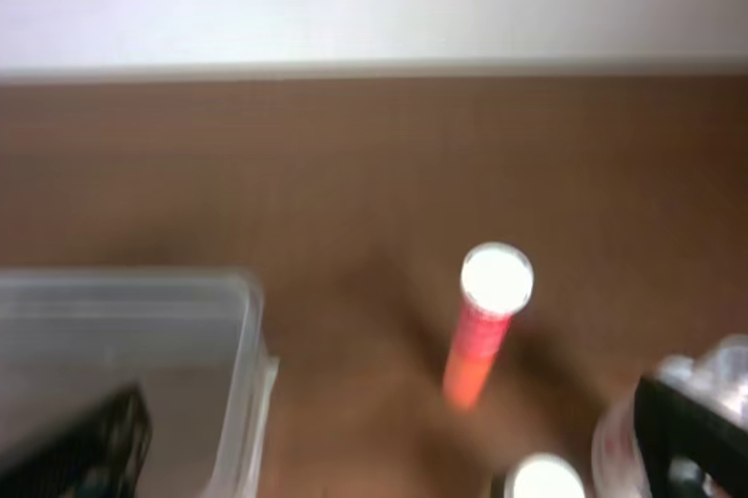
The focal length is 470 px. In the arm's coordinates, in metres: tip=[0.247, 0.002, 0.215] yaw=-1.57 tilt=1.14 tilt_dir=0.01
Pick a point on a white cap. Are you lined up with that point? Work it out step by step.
White cap: at (496, 280)
Where the gripper would land if it went straight down: below the image
Offset right in the image ≈ 0.058 m
Offset up in the image ≈ 0.096 m
Image right, in the arm's axes = (cos(yaw), sin(yaw)) = (cos(-1.57), sin(-1.57)) = (0.001, -1.000)
Image up, in the arm's axes = (-sin(yaw), cos(yaw)) = (1.000, 0.001)
Move = offset right * image right + offset up * image up = 0.058 * (0.001, -1.000) + 0.096 * (1.000, 0.001) = (0.096, -0.058) m
Target = tip + move = (0.247, 0.002) + (0.096, -0.058) = (0.343, -0.056) m
Distance to move = sqrt(0.096^2 + (-0.058)^2) = 0.112 m
Lined up (within 0.02 m)? 0.112 >= 0.02, so no
